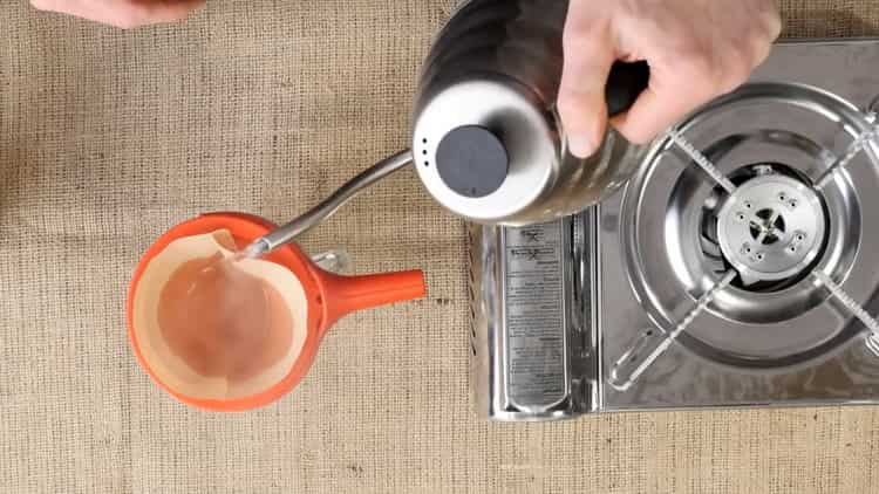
Q1. The paper coffee filter: how wide in centimetres? Return JSON.
A1. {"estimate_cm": 11.5}

Q2. how wide would u say the orange plastic funnel is
Use centimetres. Return JSON.
A2. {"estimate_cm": 13.1}

Q3. The orange plastic funnel: how long in centimetres? Return JSON.
A3. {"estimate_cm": 19.9}

Q4. Quick one: depth of the orange plastic funnel in centimetres? Return JSON.
A4. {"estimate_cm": 93.8}

